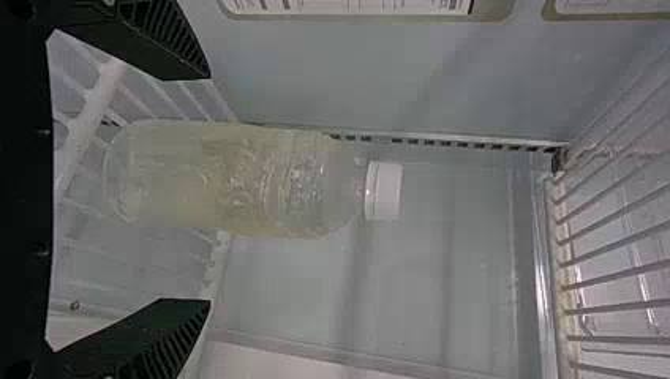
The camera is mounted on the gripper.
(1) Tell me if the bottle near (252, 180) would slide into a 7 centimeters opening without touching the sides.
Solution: Yes.
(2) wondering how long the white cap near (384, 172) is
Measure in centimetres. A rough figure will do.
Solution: 3
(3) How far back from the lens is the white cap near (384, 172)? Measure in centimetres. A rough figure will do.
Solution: 17
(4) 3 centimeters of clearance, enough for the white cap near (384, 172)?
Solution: Yes.
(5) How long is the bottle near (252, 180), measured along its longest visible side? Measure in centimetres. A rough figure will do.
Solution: 16
